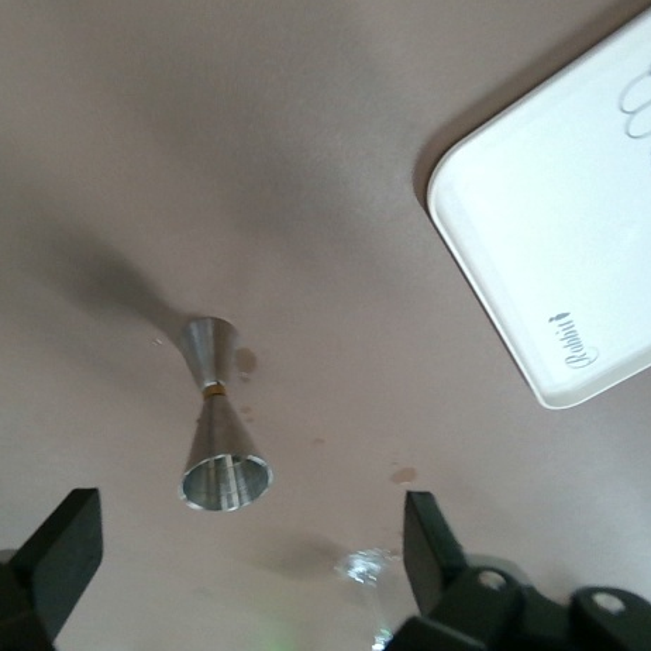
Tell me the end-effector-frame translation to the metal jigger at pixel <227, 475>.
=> 22 mm to the left / 34 mm down / 130 mm forward
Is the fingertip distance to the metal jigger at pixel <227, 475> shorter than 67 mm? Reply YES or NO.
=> NO
